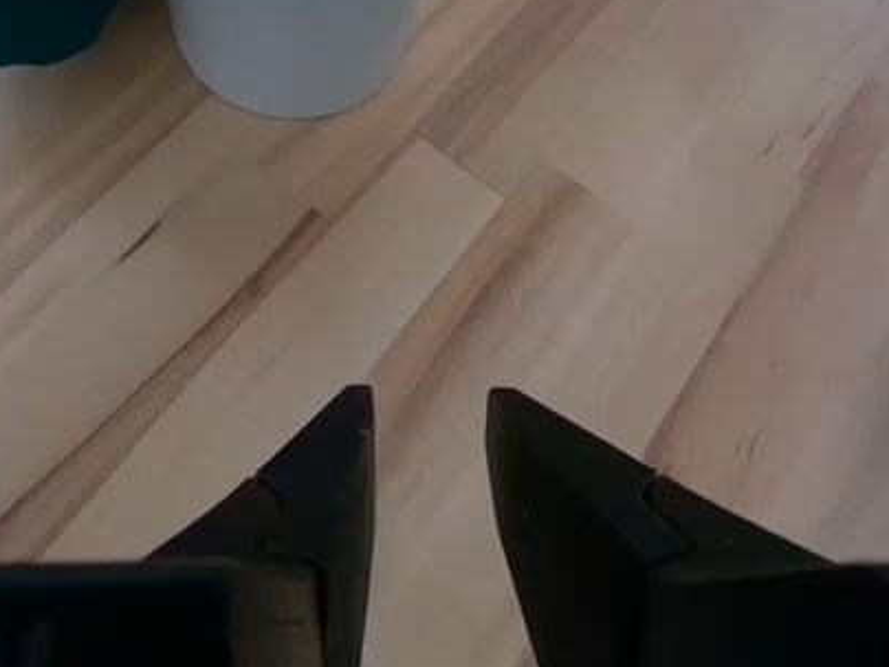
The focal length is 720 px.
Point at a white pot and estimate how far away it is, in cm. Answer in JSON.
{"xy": [291, 31], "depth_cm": 22.6}
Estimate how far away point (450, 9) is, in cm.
30.0
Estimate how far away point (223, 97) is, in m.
0.268
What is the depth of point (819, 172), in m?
0.295
